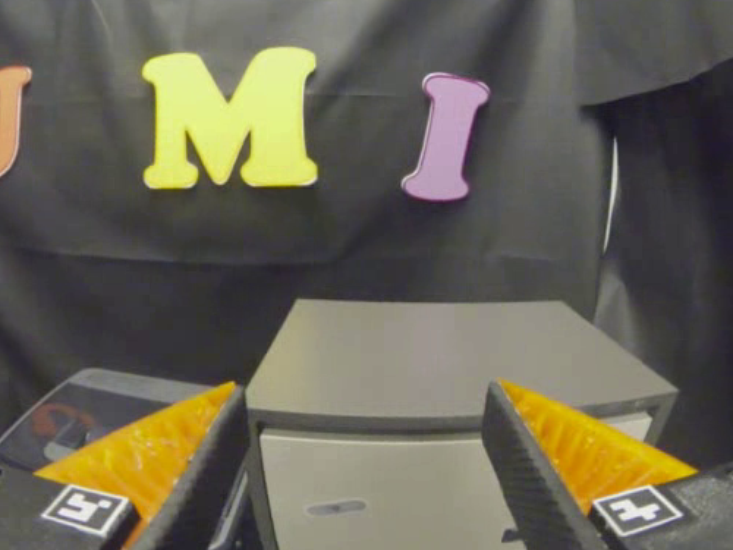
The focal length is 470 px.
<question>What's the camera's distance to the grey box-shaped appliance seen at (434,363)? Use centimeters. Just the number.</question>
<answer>41.9</answer>
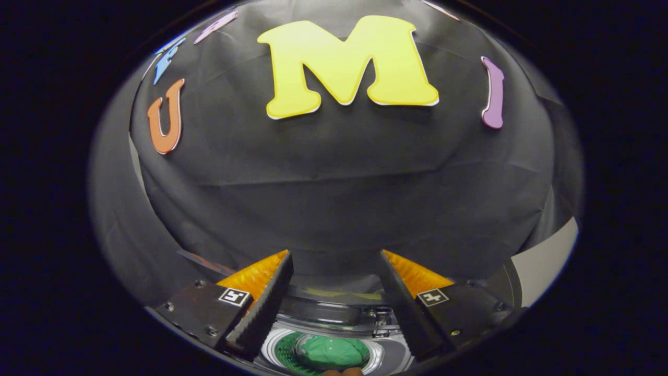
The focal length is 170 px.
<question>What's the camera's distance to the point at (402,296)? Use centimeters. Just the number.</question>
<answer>7.8</answer>
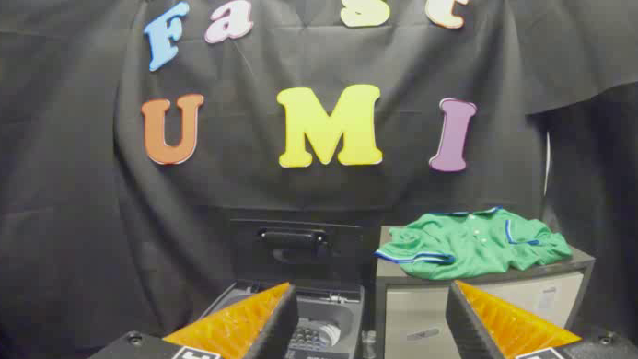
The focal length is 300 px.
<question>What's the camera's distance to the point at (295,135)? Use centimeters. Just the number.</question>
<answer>104.4</answer>
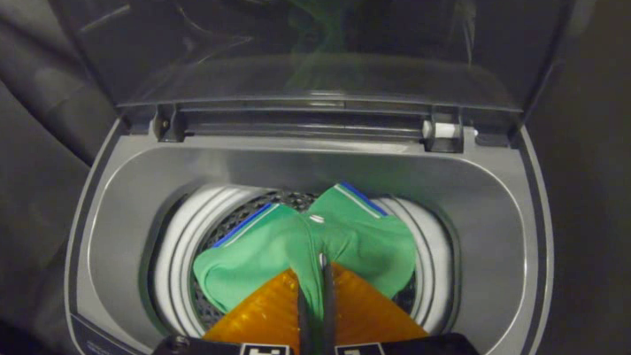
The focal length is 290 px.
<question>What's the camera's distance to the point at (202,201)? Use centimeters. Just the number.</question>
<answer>26.4</answer>
